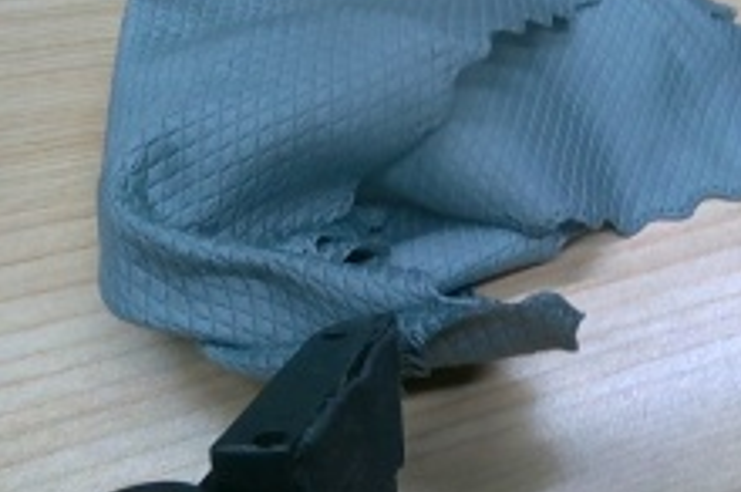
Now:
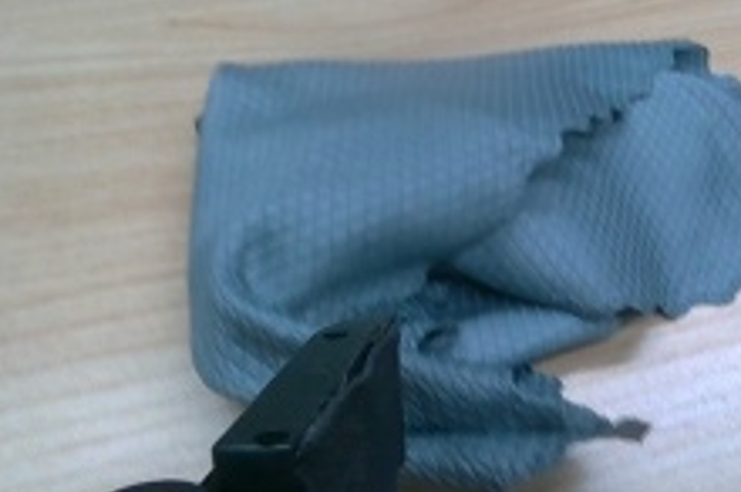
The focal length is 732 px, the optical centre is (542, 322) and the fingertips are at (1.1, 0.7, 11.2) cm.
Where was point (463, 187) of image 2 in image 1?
[382, 92]
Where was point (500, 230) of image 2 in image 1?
[428, 141]
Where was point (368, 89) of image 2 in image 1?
[295, 7]
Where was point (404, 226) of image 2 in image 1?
[319, 136]
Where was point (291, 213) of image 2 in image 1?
[193, 125]
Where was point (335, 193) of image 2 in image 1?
[241, 103]
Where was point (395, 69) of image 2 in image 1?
out of view
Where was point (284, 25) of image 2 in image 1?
out of view
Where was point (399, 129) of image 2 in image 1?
[314, 36]
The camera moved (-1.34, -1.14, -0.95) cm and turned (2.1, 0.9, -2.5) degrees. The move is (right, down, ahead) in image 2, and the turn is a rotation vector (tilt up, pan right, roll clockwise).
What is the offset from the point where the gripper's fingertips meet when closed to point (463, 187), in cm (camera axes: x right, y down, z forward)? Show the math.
Same point in image 1: (382, 92)
Lens distortion: small
With the camera's turn undone = (382, 92) rotated by (-2.1, -0.9, 2.5) degrees = (381, 113)
Parallax in x = 381 - 463 = -82 px
Pixels from centre = 381 - 542 = -161 px
Depth = (focal length * move right - pixels from centre * move ahead) / parallax = (732 * (-1.34) - (-161) * (-0.95)) / (-82) = (-980.88 - 152.95) / (-82) = -1133.83 / (-82) = 13.8 cm
Right of the camera = (x - centre x) * depth / focal length = (463 - 542) * 13.8 / 732 = -1.5 cm
Down from the camera = (y - centre y) * depth / focal length = (187 - 322) * 13.8 / 732 = -2.5 cm
Offset = (right, down, depth) - fingertips = (-1.5, -2.5, 13.8) - (1.1, 0.7, 11.2) = (-2.6, -3.2, 2.6) cm
Is that point where the fingertips would close? no
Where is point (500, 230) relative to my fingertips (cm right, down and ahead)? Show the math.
Same point in image 1: (428, 141)
Lens distortion: small
With the camera's turn undone = (428, 141) rotated by (-2.1, -0.9, 2.5) degrees = (425, 164)
Parallax in x = 425 - 500 = -75 px
Pixels from centre = 425 - 542 = -117 px
Depth = (focal length * move right - pixels from centre * move ahead) / parallax = (732 * (-1.34) - (-117) * (-0.95)) / (-75) = (-980.88 - 111.15) / (-75) = -1092.03 / (-75) = 14.6 cm
Right of the camera = (x - centre x) * depth / focal length = (500 - 542) * 14.6 / 732 = -0.8 cm
Down from the camera = (y - centre y) * depth / focal length = (230 - 322) * 14.6 / 732 = -1.8 cm
Offset = (right, down, depth) - fingertips = (-0.8, -1.8, 14.6) - (1.1, 0.7, 11.2) = (-1.9, -2.5, 3.4) cm
Is that point where the fingertips would close? no
